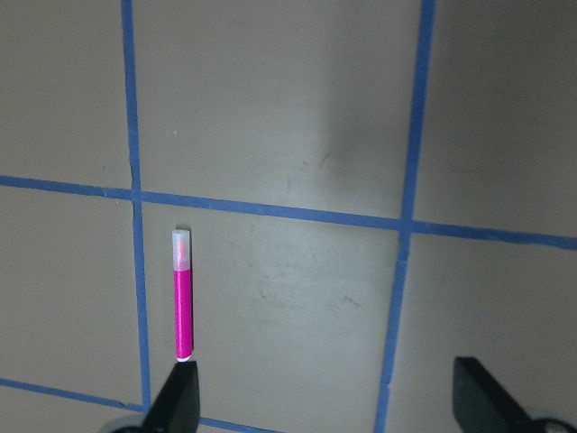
Along the viewing direction, how far away is the point at column 388, row 80?
A. 486 millimeters
B. 331 millimeters

B

distance camera the point at column 333, row 267
A. 380 millimeters
B. 254 millimeters

A

Guess how far the point at column 211, row 170 is from the lens.
A. 184 millimeters
B. 758 millimeters
C. 374 millimeters

C

Okay, the point at column 141, row 90 versus the point at column 40, row 337: which one's closer to the camera?
A. the point at column 40, row 337
B. the point at column 141, row 90

B

